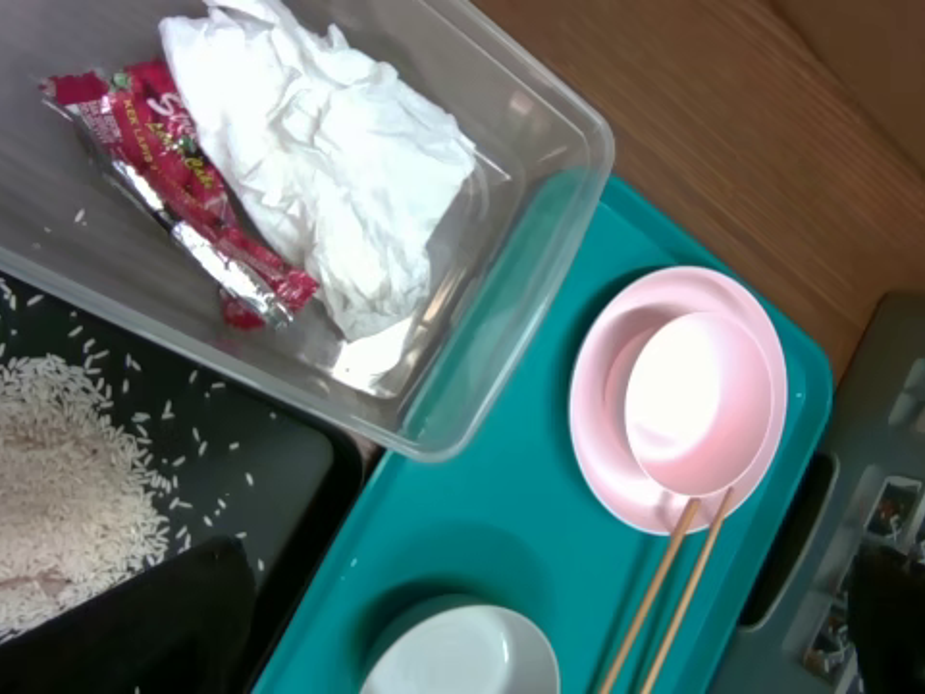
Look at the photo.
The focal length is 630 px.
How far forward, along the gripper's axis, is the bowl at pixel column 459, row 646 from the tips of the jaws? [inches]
7.7 inches
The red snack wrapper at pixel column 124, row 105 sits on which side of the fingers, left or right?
left
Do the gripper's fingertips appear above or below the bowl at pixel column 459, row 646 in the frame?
above
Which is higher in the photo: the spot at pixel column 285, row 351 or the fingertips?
the spot at pixel column 285, row 351
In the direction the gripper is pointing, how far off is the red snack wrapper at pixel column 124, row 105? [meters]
0.219 meters
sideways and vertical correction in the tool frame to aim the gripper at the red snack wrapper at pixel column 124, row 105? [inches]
left: 7.4 inches, then up: 1.9 inches
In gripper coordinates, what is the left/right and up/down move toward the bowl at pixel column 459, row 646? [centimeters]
left: 5.8 centimeters, then down: 26.3 centimeters
